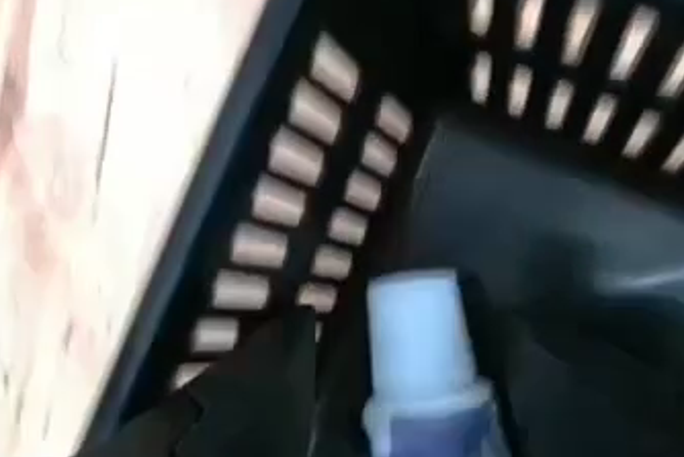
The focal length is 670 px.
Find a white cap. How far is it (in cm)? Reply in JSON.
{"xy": [422, 363], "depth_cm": 10.4}
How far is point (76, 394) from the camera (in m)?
0.15
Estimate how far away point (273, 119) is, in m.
0.09
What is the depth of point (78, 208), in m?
0.15
